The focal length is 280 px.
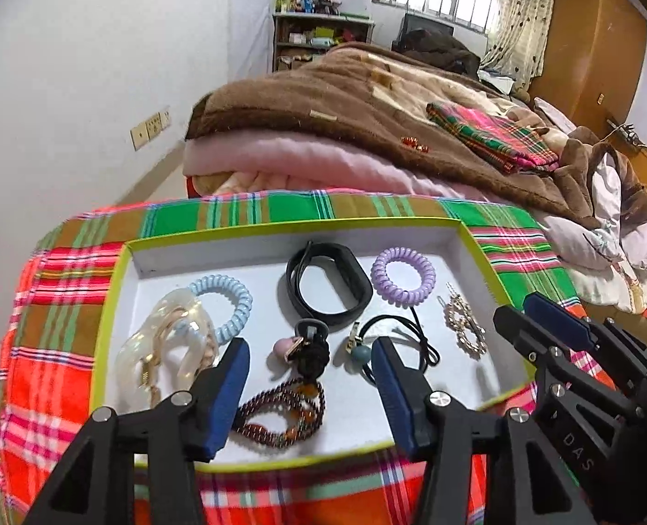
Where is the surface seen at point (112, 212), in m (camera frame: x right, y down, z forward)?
(-0.216, -0.054, 0.231)

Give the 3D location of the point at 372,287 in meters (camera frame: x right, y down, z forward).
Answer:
(0.037, 0.018, 0.211)

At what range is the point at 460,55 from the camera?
5.002 feet

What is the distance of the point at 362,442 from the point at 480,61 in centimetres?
261.7

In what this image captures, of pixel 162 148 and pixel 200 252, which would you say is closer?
pixel 200 252

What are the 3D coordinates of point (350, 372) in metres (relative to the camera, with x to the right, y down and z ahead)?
(0.017, 0.068, 0.167)

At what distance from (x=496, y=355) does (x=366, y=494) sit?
5.41 inches

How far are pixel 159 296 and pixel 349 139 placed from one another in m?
0.325

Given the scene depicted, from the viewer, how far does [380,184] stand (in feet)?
1.303

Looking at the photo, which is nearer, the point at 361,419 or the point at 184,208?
the point at 361,419

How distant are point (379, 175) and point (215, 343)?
1.081 ft

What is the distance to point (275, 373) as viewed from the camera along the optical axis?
0.161 metres

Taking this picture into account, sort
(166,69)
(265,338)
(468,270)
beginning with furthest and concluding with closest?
(166,69) > (468,270) > (265,338)

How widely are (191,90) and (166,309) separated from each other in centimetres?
135.3

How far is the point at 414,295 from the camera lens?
0.660 ft

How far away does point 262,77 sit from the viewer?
0.448 m

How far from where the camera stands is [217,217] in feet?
0.782

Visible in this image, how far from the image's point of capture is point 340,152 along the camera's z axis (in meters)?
0.380

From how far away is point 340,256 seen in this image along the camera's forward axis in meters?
0.206

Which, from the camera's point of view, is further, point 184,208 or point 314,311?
point 184,208

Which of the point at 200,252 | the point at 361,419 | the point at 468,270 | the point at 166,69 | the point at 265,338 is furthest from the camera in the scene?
the point at 166,69

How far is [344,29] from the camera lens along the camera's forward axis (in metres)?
1.604

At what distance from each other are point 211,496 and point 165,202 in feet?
0.831
